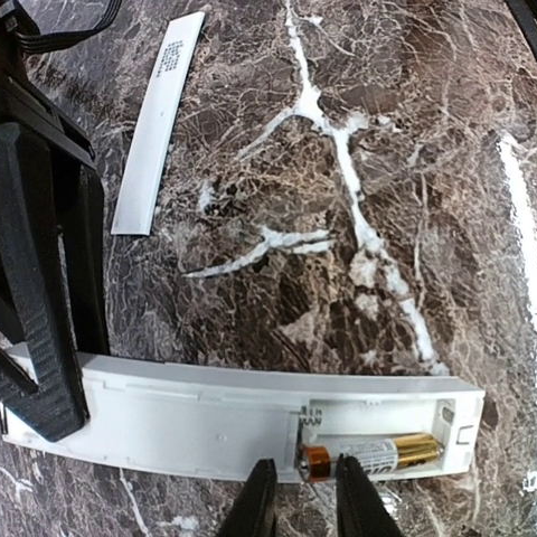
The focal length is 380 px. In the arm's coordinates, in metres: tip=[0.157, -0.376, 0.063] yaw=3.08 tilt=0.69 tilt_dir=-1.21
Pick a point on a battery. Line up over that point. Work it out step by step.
Battery: pixel (383, 455)
Going straight down, the gripper lands at: (309, 471)
Offset right in the image ≈ 0.018 m
Offset up in the image ≈ 0.002 m
Image right, in the arm's axes = (cos(yaw), sin(yaw)) = (cos(3.08), sin(3.08)) = (-0.998, 0.062)
Image up, in the arm's axes = (-sin(yaw), cos(yaw)) = (-0.062, -0.998)
Move = offset right * image right + offset up * image up = 0.018 * (-0.998, 0.062) + 0.002 * (-0.062, -0.998) = (-0.018, -0.001) m
Goal = tip + move = (0.157, -0.376) + (-0.018, -0.001) = (0.139, -0.377) m
Length of the move = sqrt((-0.018)^2 + (-0.001)^2) = 0.018 m
Lined up before the move (within 0.02 m)? 0.018 < 0.02, so yes
